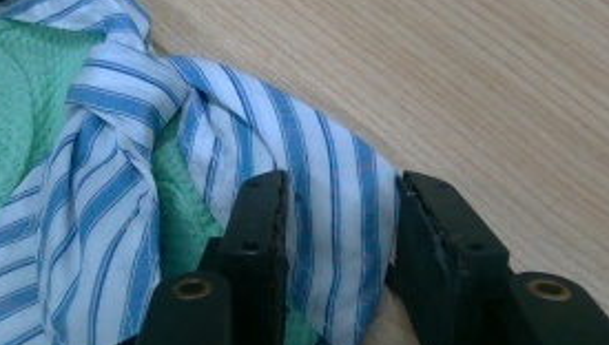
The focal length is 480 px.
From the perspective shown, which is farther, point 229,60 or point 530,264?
point 229,60

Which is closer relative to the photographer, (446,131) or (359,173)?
(359,173)

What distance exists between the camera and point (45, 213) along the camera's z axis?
106 millimetres

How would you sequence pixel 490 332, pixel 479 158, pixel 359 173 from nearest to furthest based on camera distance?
1. pixel 490 332
2. pixel 359 173
3. pixel 479 158

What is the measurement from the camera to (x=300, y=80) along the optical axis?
128 millimetres

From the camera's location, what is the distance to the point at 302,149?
0.09m

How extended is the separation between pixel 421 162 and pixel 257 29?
58 mm

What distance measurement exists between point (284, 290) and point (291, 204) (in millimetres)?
17

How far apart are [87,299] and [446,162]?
0.279 ft

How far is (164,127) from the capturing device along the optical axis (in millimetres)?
114

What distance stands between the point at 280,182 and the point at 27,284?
0.207 feet

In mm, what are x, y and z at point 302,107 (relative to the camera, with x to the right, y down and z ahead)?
(0, -13, 98)

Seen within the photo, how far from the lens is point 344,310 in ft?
0.34

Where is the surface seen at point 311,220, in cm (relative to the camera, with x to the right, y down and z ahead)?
(0.1, 0.9, 9.2)

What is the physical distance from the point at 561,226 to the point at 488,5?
2.42 inches

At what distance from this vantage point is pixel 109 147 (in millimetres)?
109

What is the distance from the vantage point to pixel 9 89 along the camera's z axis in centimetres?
12.2

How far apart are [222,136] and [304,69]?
3.7cm

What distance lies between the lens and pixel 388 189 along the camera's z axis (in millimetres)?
95

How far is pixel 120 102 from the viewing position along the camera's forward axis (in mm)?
108

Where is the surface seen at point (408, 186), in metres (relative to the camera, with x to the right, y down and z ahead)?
(0.020, 0.003, 0.091)

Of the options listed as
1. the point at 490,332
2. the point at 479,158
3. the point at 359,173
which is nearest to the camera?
the point at 490,332

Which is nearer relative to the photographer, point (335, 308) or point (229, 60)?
point (335, 308)
